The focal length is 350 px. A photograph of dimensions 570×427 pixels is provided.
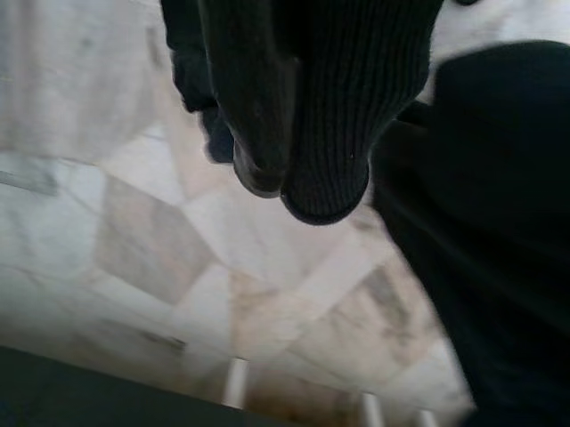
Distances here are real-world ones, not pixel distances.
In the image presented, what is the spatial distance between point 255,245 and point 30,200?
1.717ft

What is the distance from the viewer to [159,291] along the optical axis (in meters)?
0.894

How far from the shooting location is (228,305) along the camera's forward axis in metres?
0.906

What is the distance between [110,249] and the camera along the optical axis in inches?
33.30

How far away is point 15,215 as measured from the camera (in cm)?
82.0

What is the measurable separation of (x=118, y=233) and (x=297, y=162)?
85.4 centimetres

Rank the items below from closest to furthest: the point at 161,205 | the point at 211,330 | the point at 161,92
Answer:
the point at 161,92, the point at 161,205, the point at 211,330

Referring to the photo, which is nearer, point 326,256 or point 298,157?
point 298,157

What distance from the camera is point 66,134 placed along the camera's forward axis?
743mm

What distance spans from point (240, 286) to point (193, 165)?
31.9 centimetres

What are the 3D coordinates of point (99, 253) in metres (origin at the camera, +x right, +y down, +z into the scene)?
(-0.445, 0.080, 0.852)

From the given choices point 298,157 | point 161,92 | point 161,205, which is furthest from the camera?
point 161,205

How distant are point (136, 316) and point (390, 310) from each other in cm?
65.7

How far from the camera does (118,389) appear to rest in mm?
771

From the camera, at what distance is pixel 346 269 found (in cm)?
84.7

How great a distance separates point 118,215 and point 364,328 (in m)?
0.666

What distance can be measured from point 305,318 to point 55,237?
641 millimetres

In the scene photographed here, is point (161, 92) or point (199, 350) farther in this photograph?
point (199, 350)

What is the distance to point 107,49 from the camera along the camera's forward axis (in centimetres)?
64.0

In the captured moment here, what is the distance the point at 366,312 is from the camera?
898 mm

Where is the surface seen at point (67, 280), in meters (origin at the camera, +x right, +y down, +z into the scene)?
(-0.545, 0.153, 0.887)

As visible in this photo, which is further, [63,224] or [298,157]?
[63,224]

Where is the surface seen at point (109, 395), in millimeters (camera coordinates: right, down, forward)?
(-381, 383, 768)
